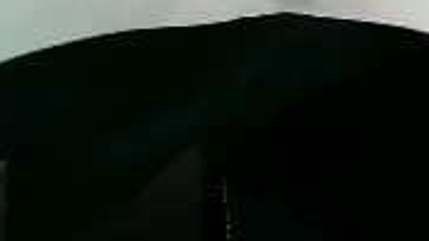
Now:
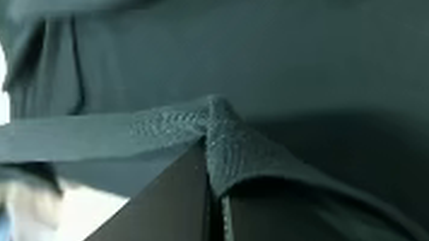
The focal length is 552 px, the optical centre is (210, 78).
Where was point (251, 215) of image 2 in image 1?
on the gripper
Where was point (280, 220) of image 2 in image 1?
on the gripper
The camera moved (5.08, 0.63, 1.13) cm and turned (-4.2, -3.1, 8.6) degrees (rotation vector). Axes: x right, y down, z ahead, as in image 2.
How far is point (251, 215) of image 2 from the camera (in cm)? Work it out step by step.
Match in image 1: it moves with the camera, so can't triangulate
Depth by eye ≈ 13.7 cm
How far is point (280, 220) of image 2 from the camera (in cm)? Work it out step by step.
Match in image 1: it moves with the camera, so can't triangulate
Depth by eye ≈ 13.3 cm
